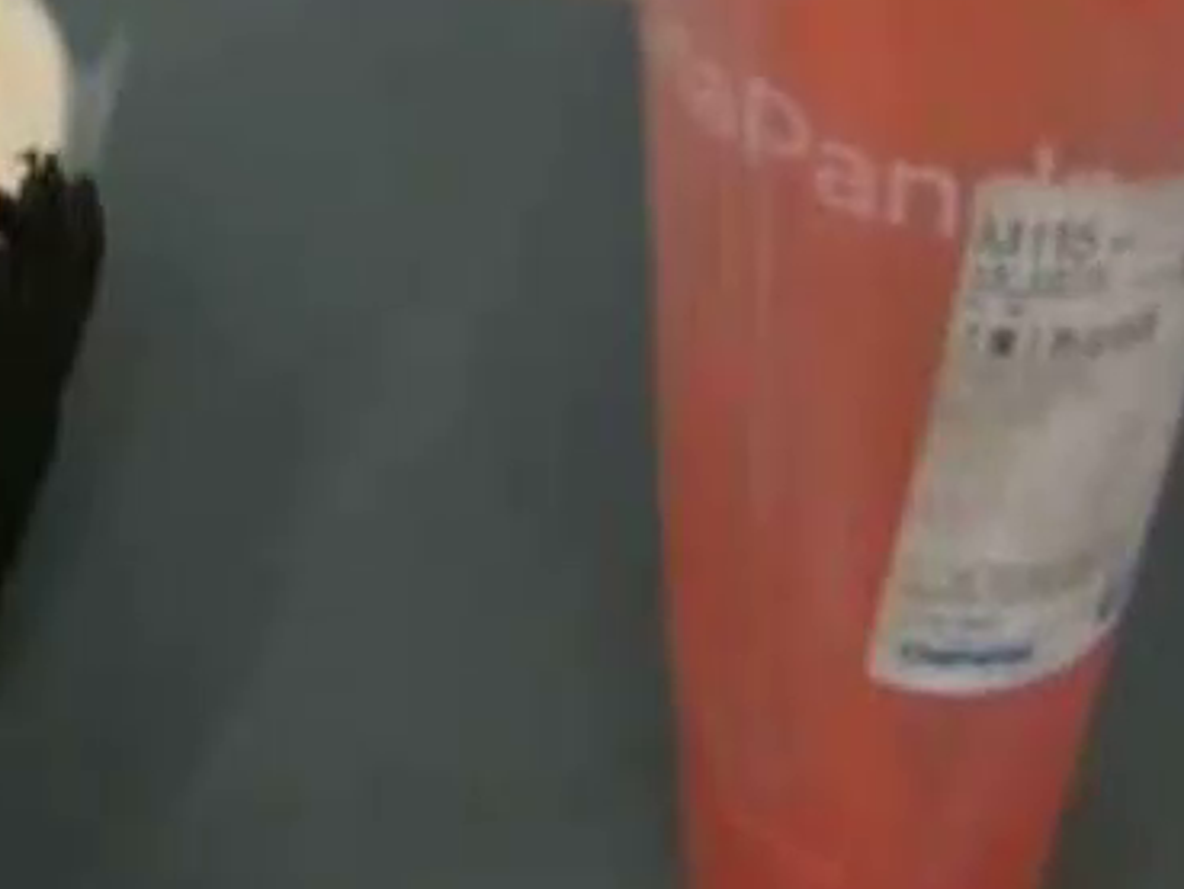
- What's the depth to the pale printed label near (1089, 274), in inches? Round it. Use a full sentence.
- The pale printed label near (1089, 274) lies at roughly 6 in from the camera.
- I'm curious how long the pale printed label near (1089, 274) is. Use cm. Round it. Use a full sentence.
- Measured end to end, the pale printed label near (1089, 274) is approximately 6 cm.
